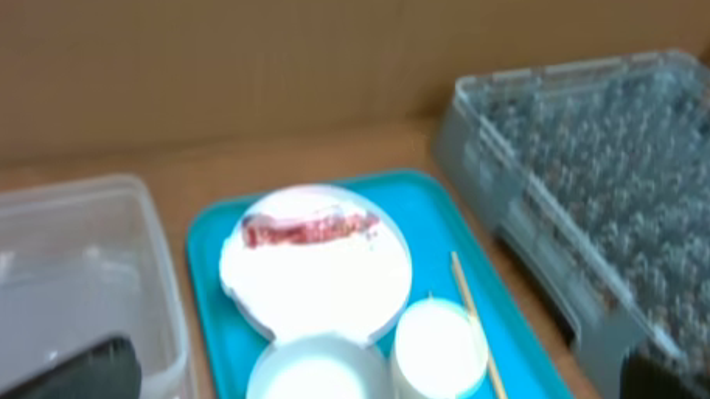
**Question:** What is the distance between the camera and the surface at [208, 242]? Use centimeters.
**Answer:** The depth is 52.9 centimeters.

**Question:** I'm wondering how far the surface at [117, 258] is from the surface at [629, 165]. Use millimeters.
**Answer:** 654 millimeters

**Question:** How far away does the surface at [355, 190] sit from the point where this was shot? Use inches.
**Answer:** Looks like 23.9 inches.

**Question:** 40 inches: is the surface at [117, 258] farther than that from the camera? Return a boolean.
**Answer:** False

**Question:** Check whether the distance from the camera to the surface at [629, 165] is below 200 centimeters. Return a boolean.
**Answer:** True

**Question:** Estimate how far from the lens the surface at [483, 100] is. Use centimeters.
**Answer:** Depth: 66.1 centimeters.

